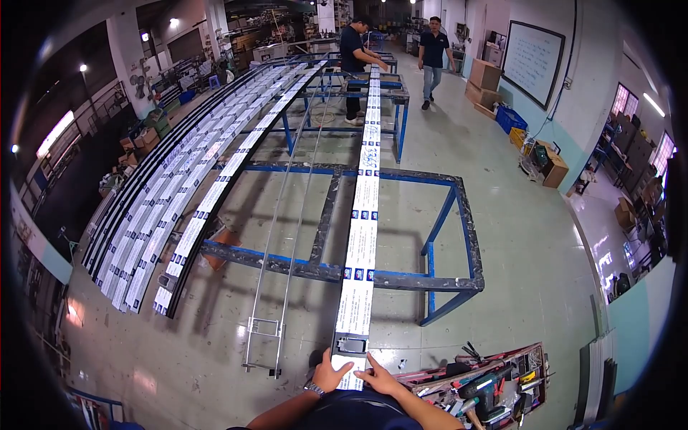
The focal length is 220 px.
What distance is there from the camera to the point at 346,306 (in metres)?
0.627

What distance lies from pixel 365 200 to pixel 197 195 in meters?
2.128

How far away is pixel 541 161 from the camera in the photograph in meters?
1.920

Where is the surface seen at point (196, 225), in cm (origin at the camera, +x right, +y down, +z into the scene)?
(-68.8, 7.9, 83.1)

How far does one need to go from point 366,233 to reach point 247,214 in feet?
4.869

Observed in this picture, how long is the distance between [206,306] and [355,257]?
1.448 meters

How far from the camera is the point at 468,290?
70.2 cm

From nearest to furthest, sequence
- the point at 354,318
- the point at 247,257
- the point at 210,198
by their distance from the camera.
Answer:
the point at 354,318, the point at 247,257, the point at 210,198

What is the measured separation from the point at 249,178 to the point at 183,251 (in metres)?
1.536

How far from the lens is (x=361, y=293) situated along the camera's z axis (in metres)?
0.652

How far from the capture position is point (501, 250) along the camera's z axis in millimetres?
1582

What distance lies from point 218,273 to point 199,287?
0.794ft

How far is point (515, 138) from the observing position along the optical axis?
2591mm

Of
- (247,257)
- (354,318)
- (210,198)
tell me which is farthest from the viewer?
(210,198)

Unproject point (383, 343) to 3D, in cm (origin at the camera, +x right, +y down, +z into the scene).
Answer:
(23.6, 88.3, 121.9)

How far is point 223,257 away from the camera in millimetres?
809

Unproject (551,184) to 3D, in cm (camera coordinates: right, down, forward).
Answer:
(275.6, -31.9, 197.9)

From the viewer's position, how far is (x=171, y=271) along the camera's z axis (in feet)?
2.203

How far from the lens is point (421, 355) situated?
1.130 meters

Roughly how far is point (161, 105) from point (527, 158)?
20.079ft

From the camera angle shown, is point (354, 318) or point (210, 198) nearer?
point (354, 318)
